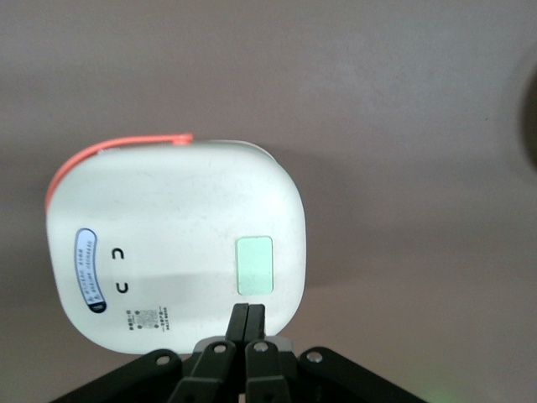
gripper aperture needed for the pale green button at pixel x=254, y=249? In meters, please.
0.025 m
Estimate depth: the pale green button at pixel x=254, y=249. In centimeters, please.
22.7 cm
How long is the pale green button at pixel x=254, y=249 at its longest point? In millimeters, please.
43 mm
